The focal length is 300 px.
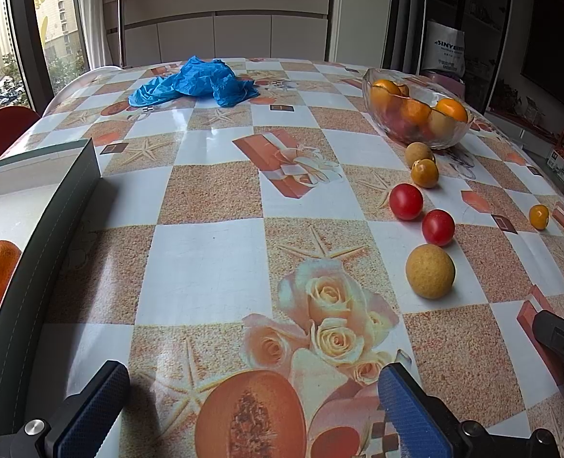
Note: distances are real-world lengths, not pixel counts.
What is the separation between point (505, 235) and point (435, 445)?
0.200 m

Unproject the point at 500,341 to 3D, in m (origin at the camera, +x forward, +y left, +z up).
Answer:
(0.123, -0.123, -0.054)

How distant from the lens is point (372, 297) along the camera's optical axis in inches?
5.45

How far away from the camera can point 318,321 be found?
12.6 cm

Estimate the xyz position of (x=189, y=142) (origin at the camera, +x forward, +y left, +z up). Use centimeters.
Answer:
(24.0, 7.7, 7.6)

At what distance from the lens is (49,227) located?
12.2cm

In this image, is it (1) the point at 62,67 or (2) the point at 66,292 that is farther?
(1) the point at 62,67

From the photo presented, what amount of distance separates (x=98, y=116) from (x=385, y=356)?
1.276 ft

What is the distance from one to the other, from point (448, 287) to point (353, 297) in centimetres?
4.9

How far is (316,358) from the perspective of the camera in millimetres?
113

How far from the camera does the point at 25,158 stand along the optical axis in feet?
0.564

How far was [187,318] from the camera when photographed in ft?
0.399

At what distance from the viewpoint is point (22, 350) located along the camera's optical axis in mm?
85

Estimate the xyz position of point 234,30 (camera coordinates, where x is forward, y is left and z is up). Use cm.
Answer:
(127.1, 20.8, 103.7)

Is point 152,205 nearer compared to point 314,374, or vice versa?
point 314,374

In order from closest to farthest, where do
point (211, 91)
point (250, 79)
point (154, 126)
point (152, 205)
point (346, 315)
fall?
1. point (346, 315)
2. point (152, 205)
3. point (154, 126)
4. point (211, 91)
5. point (250, 79)

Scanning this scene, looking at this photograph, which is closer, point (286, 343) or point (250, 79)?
point (286, 343)

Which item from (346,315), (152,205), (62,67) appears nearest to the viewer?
(346,315)

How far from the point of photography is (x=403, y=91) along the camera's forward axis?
305mm

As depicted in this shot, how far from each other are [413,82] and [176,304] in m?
0.612

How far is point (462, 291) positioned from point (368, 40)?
1.539 metres

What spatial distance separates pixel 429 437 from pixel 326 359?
0.058 meters

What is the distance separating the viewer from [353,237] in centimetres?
16.8
